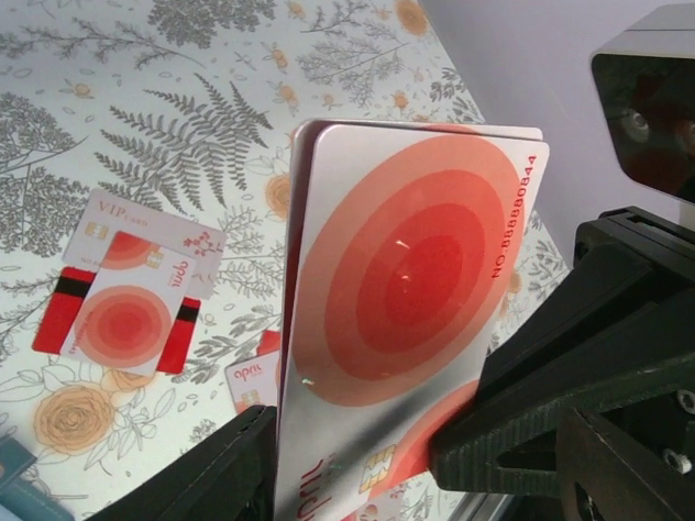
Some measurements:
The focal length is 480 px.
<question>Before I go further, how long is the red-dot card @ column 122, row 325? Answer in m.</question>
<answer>0.085 metres</answer>
